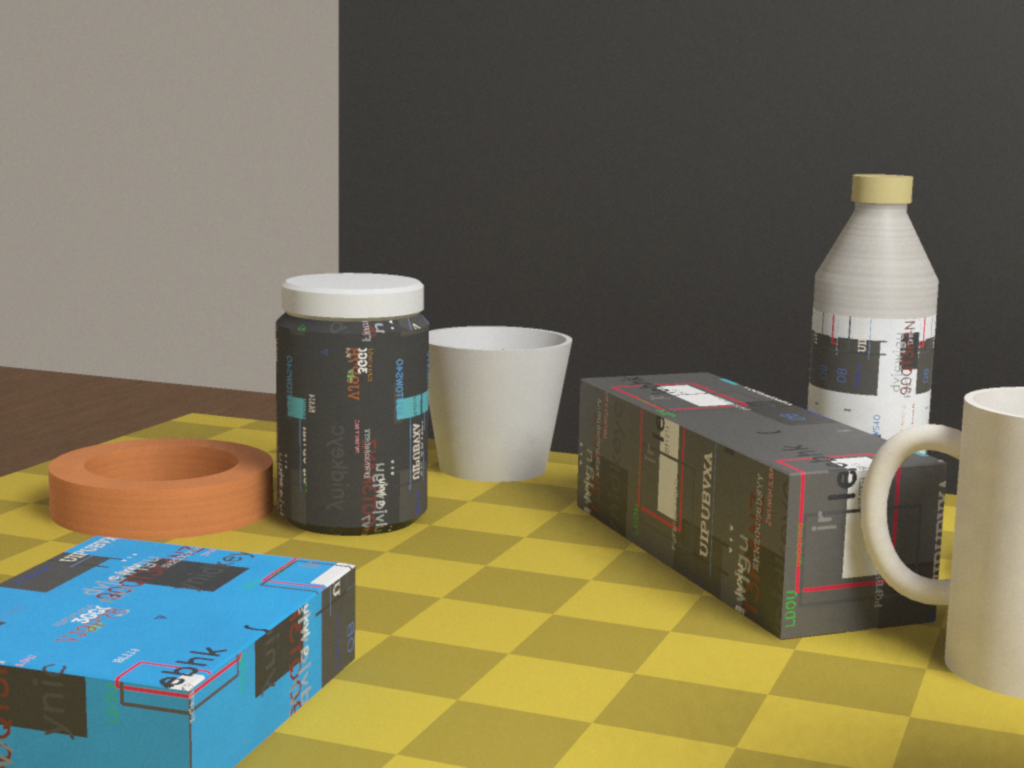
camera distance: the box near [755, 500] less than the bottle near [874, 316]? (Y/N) Y
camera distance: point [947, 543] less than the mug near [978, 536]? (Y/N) N
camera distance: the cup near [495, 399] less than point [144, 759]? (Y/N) N
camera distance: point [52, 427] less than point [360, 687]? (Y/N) N
